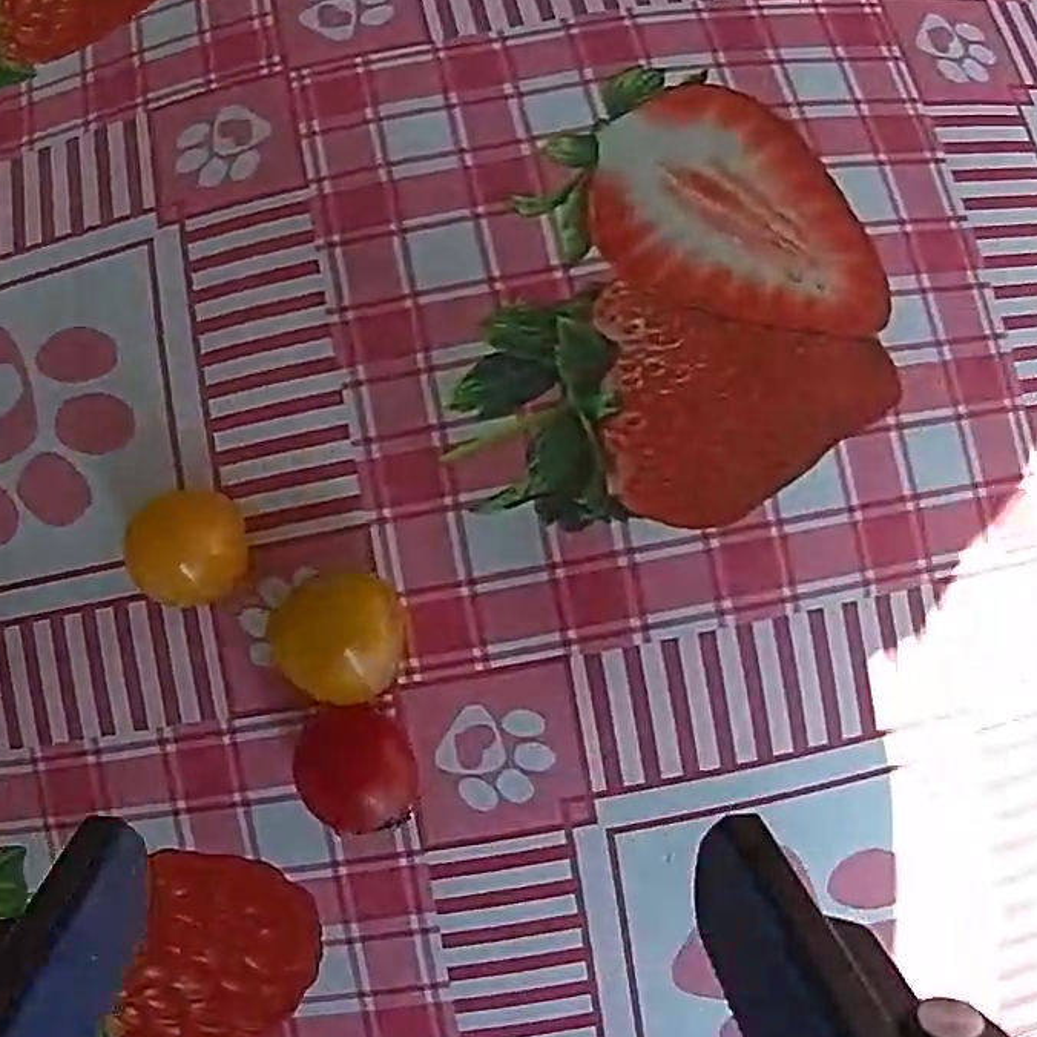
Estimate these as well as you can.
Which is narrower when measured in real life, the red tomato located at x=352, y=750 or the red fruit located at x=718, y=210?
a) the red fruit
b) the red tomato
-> b
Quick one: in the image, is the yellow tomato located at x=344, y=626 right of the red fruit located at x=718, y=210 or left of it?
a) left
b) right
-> a
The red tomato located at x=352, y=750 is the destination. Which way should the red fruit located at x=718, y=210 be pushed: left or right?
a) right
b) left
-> b
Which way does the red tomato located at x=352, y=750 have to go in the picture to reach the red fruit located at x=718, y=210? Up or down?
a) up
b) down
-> a
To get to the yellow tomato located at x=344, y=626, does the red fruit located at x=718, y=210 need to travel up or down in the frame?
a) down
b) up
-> a
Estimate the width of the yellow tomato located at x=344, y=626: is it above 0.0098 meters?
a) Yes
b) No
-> a
